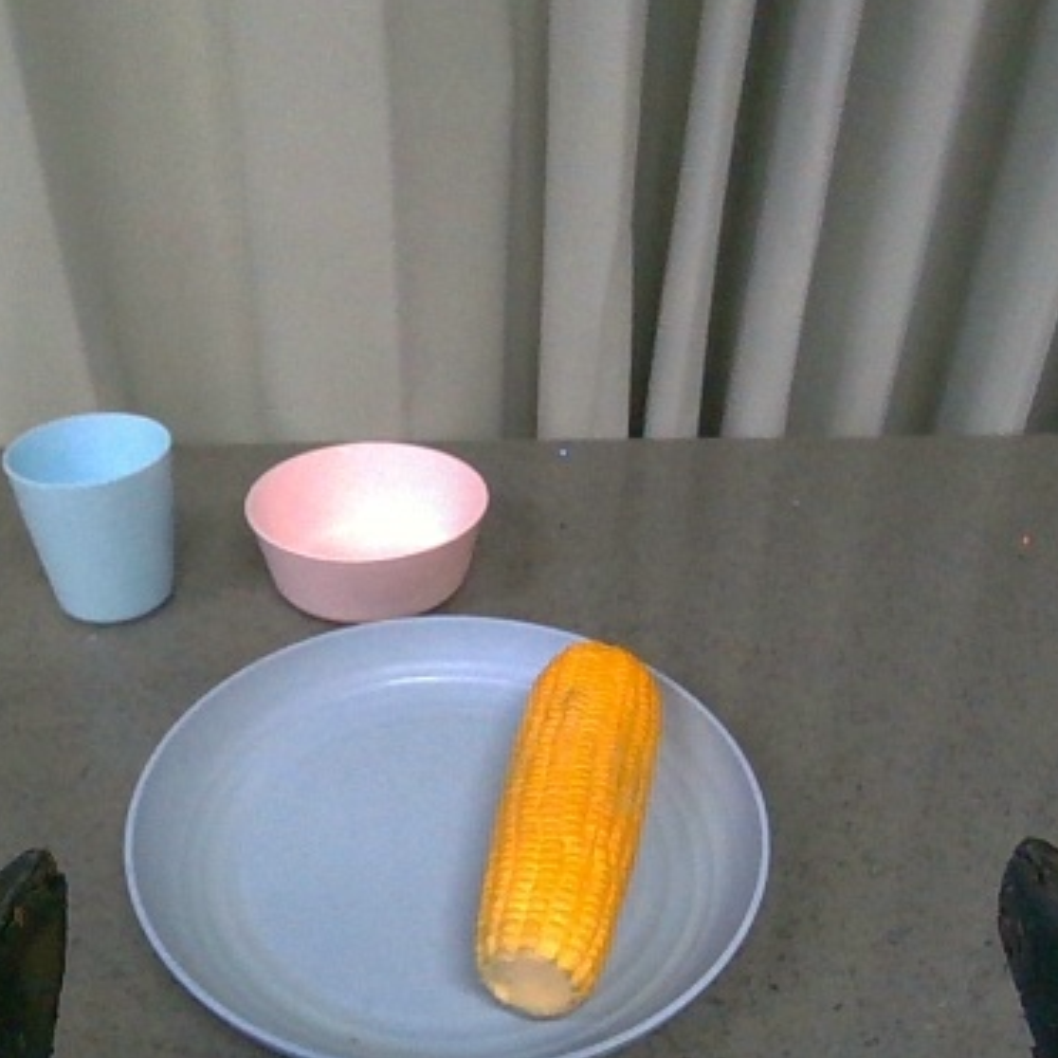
Q: How wide does the hand have to open to take the ribbed yellow-orange corn?
A: 1.9 inches
Q: What's the distance between the plate at (294, 894) and the ribbed yellow-orange corn at (570, 823)?
A: 4.1 inches
